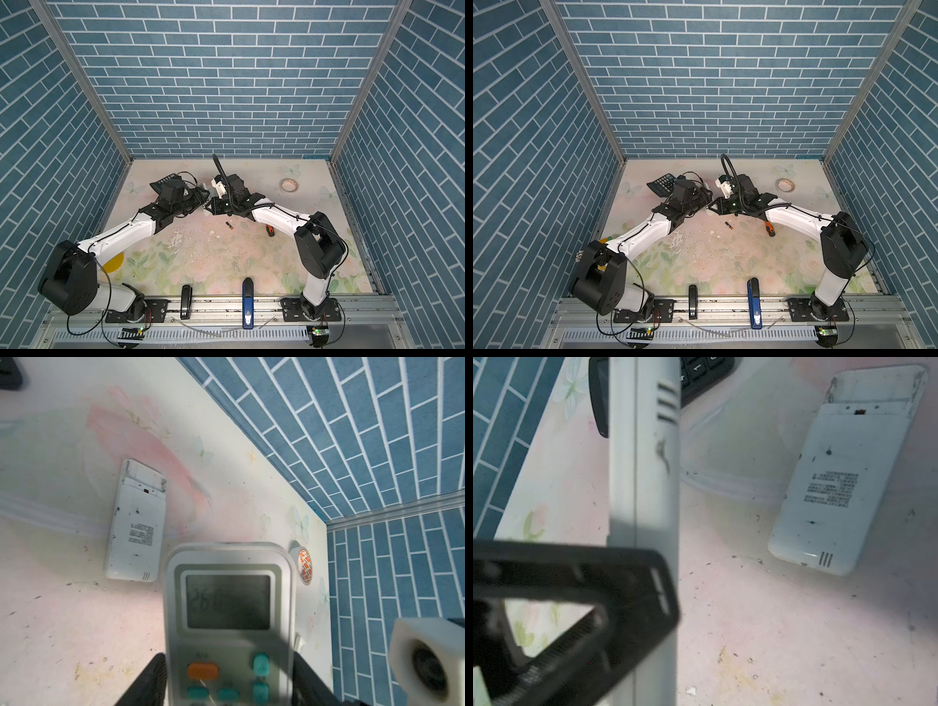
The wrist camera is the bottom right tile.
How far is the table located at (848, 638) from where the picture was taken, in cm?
20.7 cm
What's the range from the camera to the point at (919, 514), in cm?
21.6 cm
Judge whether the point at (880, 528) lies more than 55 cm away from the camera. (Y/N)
N
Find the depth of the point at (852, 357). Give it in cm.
26.8 cm
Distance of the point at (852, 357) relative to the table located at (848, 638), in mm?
194 mm
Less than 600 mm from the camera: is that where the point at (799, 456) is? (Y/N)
Y
